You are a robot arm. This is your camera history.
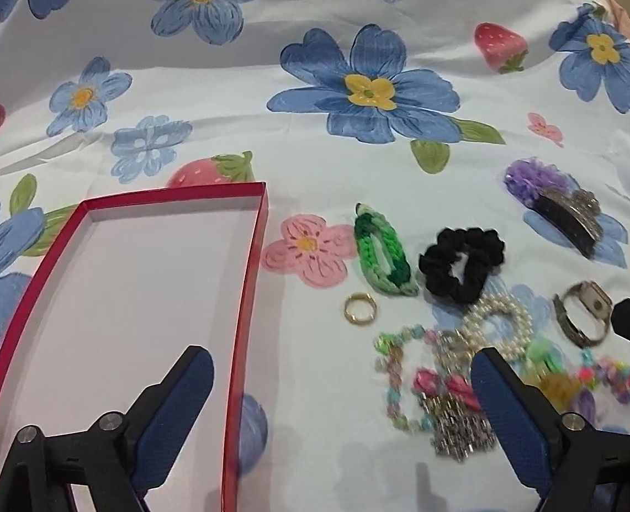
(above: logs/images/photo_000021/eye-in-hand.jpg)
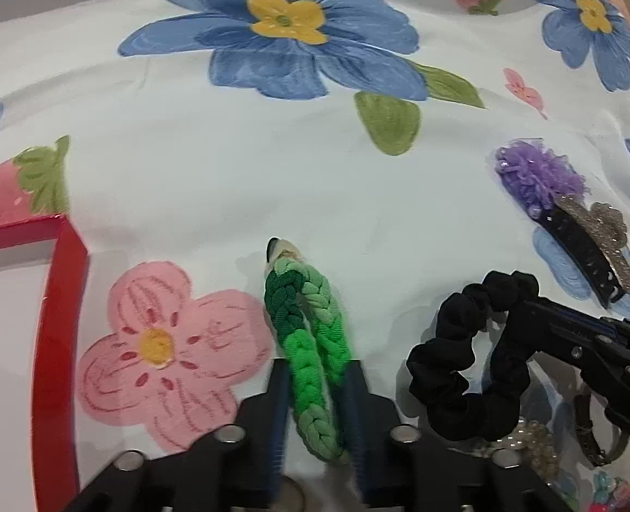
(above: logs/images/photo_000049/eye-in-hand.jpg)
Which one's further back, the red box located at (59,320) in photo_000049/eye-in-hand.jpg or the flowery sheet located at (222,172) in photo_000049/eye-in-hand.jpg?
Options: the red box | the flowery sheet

the flowery sheet

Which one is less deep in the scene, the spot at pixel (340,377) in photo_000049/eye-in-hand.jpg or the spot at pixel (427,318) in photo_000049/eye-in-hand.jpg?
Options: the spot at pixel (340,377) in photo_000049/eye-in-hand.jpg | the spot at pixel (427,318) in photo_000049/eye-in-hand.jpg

the spot at pixel (340,377) in photo_000049/eye-in-hand.jpg

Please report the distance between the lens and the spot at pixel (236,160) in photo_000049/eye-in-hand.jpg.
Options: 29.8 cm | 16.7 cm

16.7 cm

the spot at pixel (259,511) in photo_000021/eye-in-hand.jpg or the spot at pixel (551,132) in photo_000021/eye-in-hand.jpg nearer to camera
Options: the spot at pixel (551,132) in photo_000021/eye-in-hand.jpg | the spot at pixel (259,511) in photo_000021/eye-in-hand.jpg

the spot at pixel (259,511) in photo_000021/eye-in-hand.jpg

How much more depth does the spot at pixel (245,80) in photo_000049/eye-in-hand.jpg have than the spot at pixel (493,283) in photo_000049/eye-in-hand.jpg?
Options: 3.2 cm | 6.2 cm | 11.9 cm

6.2 cm

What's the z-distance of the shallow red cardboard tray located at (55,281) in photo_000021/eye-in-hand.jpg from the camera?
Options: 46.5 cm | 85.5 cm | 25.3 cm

25.3 cm

